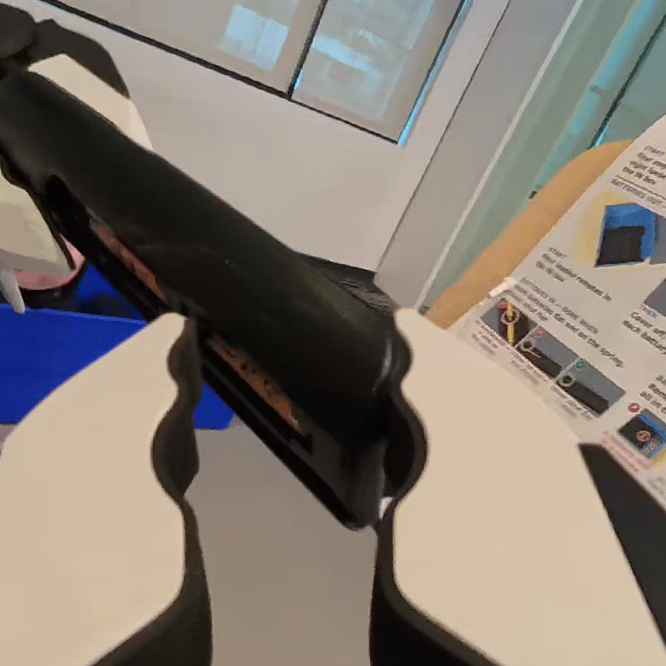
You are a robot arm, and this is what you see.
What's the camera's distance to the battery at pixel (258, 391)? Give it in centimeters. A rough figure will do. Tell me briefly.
From the viewpoint of this photo, the battery at pixel (258, 391) is 13 centimeters away.

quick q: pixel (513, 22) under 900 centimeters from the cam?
Yes

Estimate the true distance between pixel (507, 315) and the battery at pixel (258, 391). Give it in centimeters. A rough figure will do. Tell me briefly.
A string stretched from pixel (507, 315) to the battery at pixel (258, 391) would measure 42 centimeters.

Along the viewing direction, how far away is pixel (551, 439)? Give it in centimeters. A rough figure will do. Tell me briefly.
The z-distance from the camera to pixel (551, 439) is 10 centimeters.

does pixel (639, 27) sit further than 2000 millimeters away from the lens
Yes

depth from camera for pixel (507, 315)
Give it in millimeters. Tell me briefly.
In this image, the depth of pixel (507, 315) is roughly 526 millimeters.

